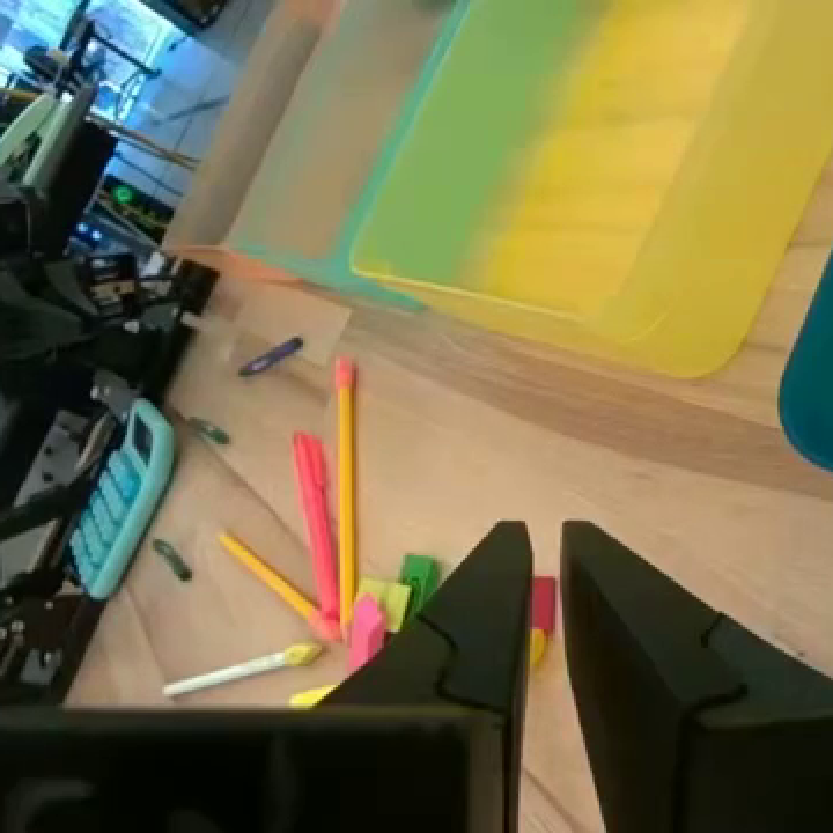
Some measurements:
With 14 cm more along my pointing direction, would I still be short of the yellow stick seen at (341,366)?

yes

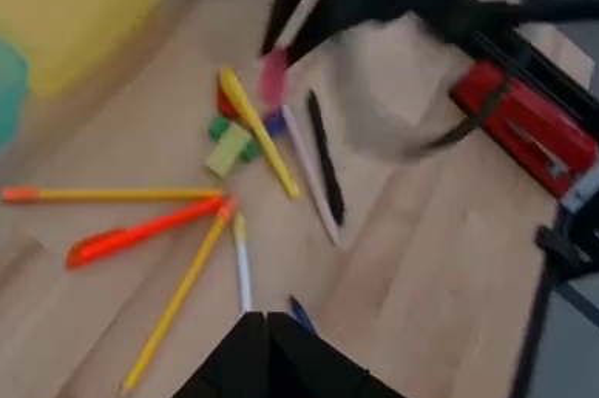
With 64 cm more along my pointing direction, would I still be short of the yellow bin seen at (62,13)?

no

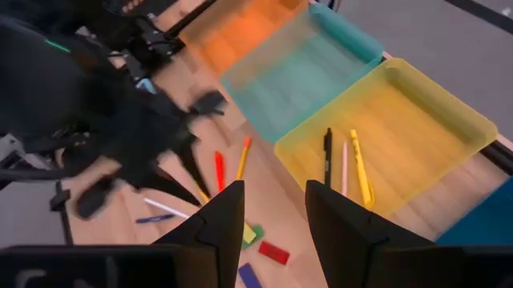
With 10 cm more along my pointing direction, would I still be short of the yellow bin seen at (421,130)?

yes

